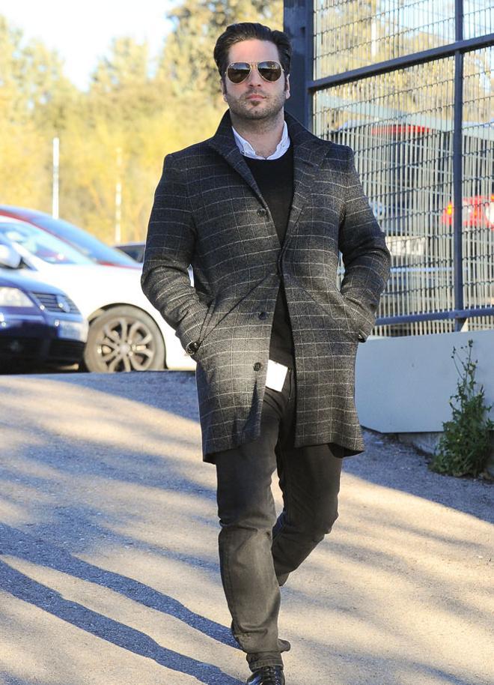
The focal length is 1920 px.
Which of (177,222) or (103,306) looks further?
(103,306)

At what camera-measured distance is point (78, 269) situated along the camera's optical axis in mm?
19027

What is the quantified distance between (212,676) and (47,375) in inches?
375

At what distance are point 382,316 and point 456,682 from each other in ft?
21.7

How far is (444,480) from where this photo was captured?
11098 mm

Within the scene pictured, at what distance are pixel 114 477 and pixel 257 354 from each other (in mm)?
4858

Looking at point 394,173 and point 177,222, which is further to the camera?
point 394,173

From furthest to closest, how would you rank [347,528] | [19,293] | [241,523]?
[19,293]
[347,528]
[241,523]

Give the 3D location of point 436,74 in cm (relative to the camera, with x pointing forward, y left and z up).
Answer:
(1205, -119, 168)

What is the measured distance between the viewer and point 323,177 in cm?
629

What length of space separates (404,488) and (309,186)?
487 centimetres

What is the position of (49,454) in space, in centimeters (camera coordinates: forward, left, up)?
(1137, 118, -66)

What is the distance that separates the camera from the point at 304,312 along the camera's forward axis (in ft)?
19.7

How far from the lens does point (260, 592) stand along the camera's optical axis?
19.4ft

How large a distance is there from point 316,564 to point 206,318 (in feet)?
9.01

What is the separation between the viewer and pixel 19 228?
65.7 ft

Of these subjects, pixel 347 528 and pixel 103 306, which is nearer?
pixel 347 528

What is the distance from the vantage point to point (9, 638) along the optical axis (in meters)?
6.77

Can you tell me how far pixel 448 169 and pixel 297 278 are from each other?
6.06 meters

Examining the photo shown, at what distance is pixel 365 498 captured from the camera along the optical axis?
412 inches

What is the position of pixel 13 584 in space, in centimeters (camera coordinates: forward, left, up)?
(786, 96, -99)

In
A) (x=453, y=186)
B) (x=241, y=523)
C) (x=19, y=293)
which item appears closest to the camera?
(x=241, y=523)

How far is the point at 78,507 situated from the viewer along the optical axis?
32.0 feet
